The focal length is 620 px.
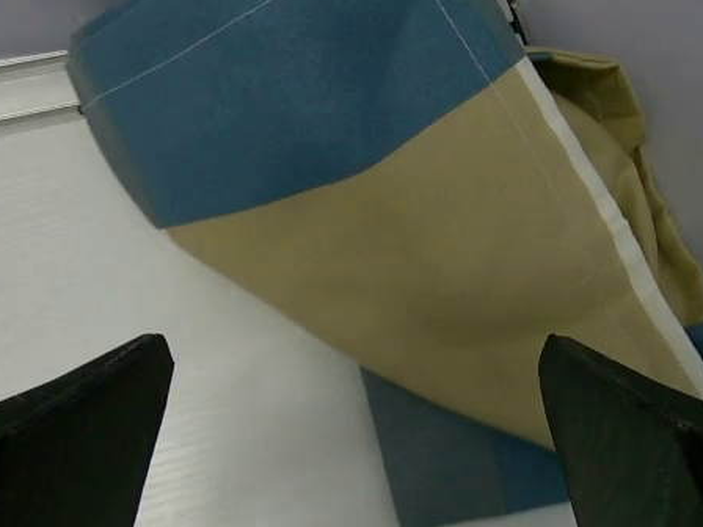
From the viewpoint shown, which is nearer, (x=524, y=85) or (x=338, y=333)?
(x=524, y=85)

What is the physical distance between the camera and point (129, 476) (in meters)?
0.124

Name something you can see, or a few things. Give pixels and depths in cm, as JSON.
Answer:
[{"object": "blue-and-tan cloth", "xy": [372, 185], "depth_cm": 22.0}]

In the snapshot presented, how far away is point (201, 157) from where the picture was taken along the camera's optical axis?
0.771 ft

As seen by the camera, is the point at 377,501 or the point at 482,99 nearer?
the point at 482,99

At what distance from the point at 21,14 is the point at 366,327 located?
206 mm

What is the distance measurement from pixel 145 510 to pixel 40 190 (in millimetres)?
150

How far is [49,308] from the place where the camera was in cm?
26.9

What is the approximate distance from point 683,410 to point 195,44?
189 mm

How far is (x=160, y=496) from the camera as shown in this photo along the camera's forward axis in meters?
0.254

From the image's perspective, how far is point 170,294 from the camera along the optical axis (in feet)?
0.909

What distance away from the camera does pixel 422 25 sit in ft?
0.705

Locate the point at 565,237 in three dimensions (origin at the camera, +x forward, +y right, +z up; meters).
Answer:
(0.235, 0.082, 0.010)

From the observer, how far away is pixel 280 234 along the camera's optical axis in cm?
23.9

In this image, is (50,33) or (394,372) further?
(50,33)

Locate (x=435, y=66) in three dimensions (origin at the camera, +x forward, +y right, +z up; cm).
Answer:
(21.7, 3.0, 6.9)

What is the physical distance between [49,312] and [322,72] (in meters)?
0.161

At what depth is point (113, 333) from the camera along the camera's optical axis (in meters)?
0.269
